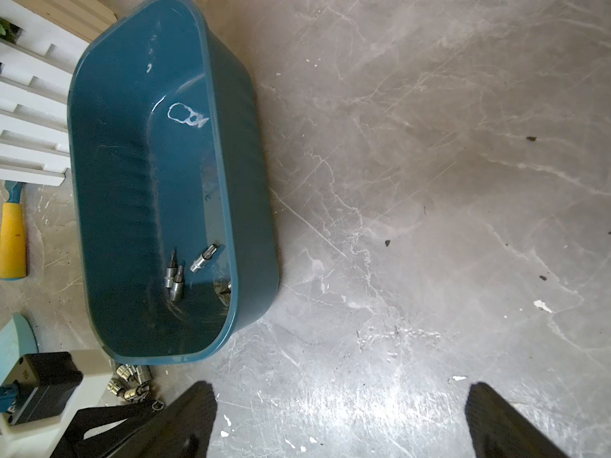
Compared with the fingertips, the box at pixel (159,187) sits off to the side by 187 millimeters left.
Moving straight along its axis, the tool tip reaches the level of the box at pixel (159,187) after 216 millimeters.
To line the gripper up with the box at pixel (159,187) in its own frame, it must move 8 millimeters up.
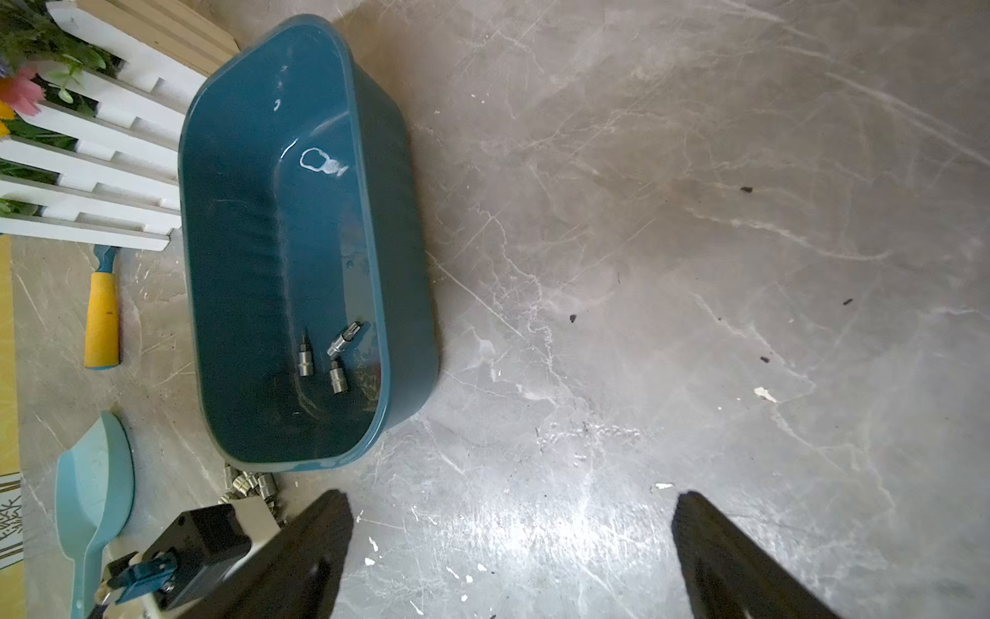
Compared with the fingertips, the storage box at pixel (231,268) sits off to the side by 209 millimeters left.
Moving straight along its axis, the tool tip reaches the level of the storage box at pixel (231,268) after 185 millimeters.
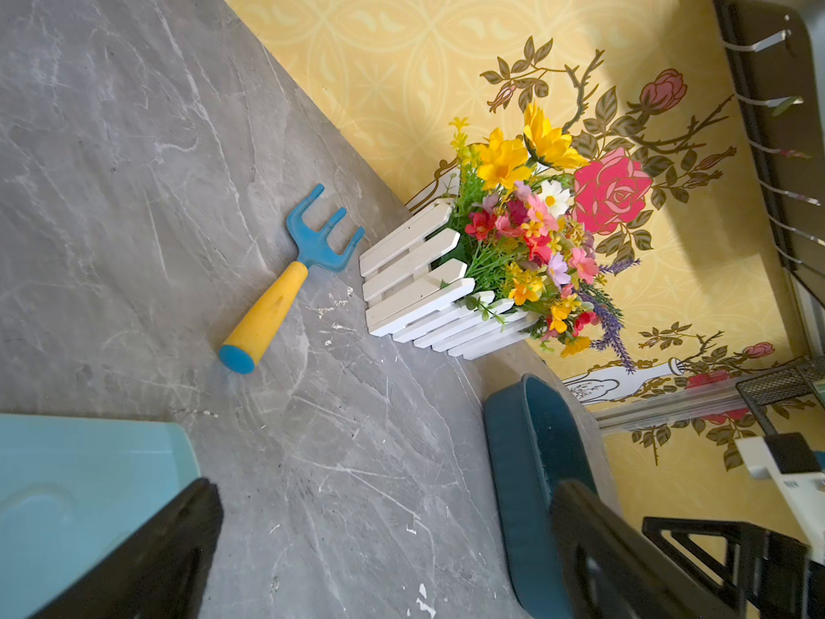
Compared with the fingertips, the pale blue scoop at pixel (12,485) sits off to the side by 153 millimeters left.
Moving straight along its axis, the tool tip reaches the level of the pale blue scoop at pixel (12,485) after 35 millimeters.
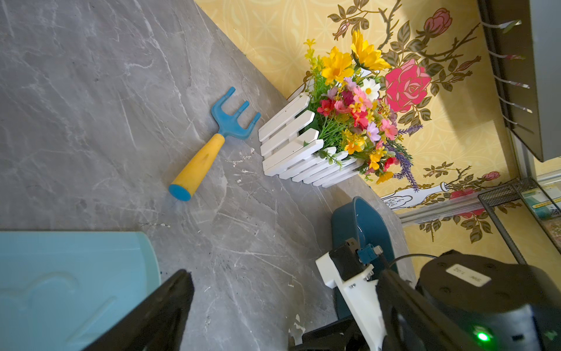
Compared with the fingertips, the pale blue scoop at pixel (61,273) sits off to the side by 162 millimeters left.
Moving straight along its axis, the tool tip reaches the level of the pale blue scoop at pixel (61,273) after 34 millimeters.
